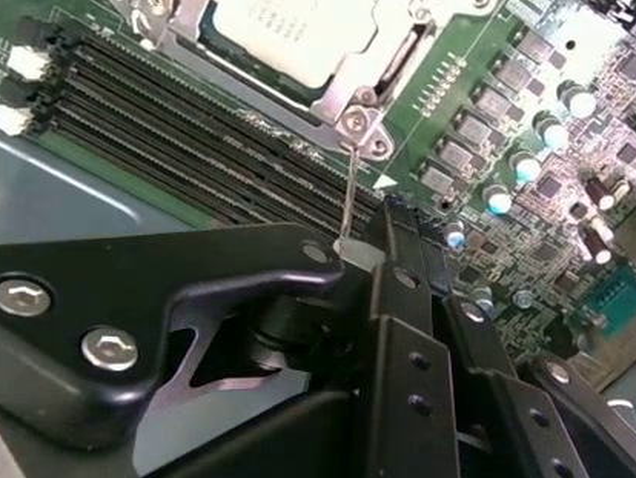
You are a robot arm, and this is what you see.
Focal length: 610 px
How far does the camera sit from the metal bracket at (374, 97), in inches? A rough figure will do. around 8 in
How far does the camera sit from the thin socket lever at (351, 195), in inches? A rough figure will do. around 8 in
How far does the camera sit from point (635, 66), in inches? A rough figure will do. around 7 in
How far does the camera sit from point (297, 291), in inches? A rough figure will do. around 4 in
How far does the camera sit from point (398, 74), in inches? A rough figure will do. around 8 in
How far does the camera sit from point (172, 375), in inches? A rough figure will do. around 4 in
